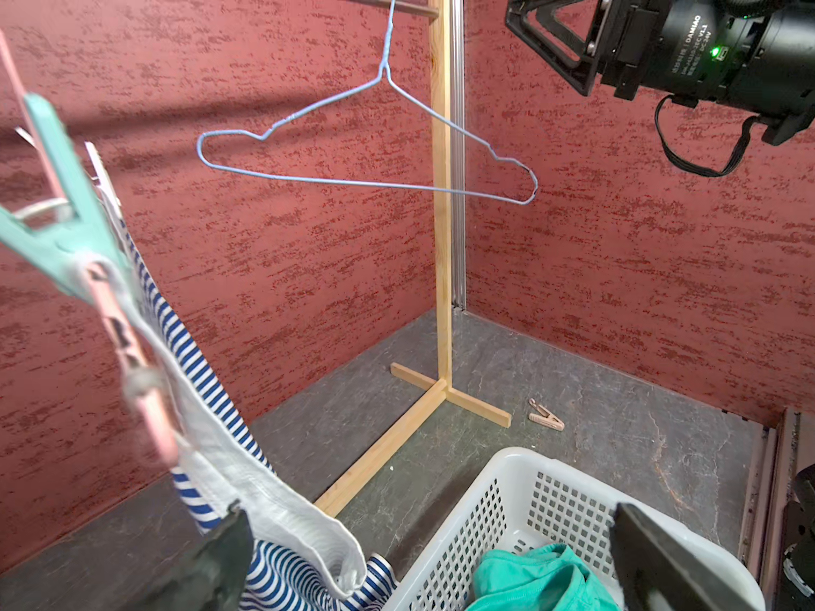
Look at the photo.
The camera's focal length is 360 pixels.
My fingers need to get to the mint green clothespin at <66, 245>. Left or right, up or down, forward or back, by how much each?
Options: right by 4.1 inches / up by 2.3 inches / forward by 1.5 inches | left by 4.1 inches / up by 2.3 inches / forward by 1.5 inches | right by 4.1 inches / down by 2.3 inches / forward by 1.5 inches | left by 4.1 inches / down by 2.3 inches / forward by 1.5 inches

left by 4.1 inches / up by 2.3 inches / forward by 1.5 inches

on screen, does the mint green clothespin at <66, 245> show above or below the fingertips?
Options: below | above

above

